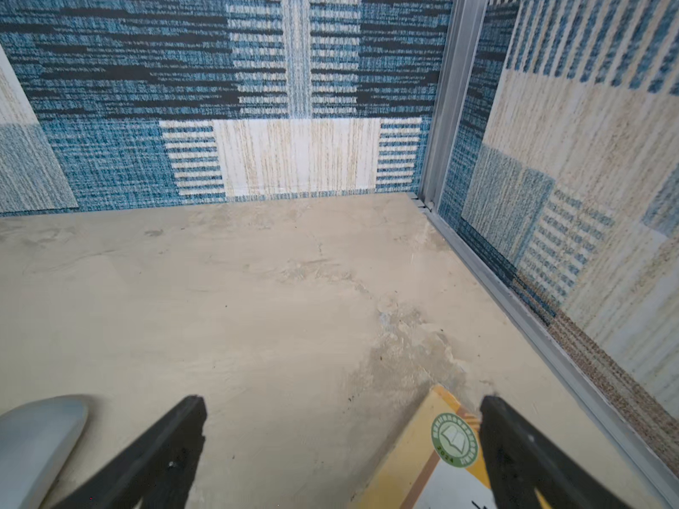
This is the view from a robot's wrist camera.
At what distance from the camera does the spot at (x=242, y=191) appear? I'd estimate 47.6 cm.
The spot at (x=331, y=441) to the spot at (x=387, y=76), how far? Approximately 44.4 cm.
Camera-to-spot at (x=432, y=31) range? About 41.0 cm.
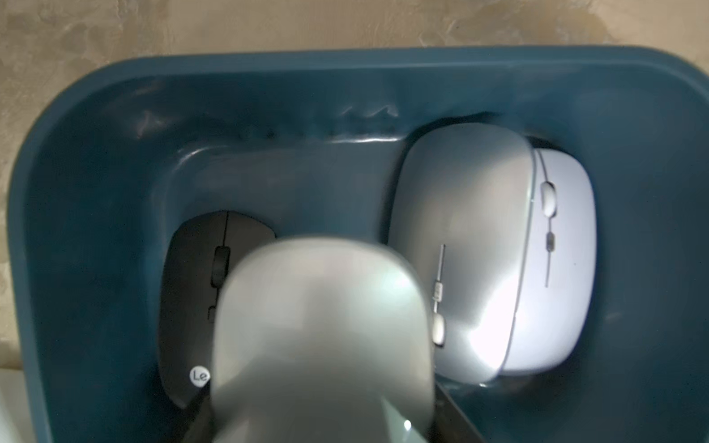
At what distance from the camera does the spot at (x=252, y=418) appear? I'd estimate 6.8 cm.
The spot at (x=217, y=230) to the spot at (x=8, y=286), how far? Approximately 11.6 cm.
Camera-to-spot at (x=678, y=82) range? About 10.6 cm.
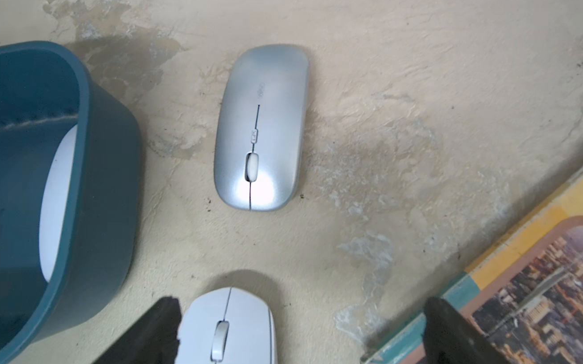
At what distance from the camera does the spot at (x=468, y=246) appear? I'd estimate 17.5 cm.
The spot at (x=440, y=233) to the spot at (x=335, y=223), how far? Approximately 6.2 cm.
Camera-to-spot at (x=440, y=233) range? About 17.9 cm.
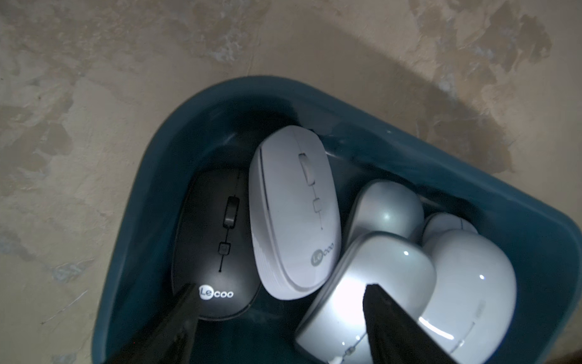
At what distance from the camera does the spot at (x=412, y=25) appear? I'd estimate 14.0 cm.
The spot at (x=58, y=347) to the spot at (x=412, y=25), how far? Approximately 32.0 cm.
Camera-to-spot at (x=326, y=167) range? About 12.5 cm.
